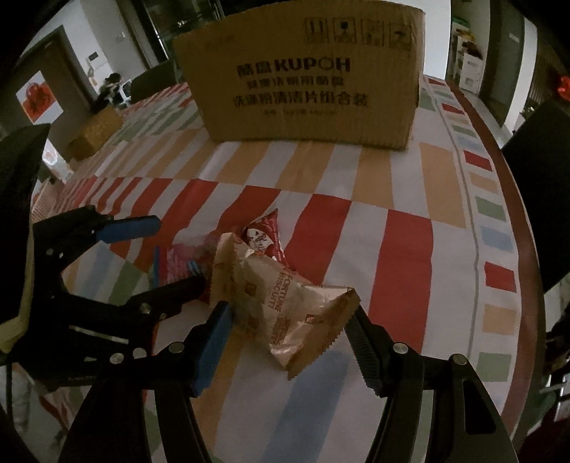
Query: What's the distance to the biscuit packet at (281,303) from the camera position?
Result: about 10.6cm
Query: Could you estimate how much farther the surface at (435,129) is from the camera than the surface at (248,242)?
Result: about 5.6cm
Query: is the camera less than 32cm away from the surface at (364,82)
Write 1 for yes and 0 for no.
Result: 1
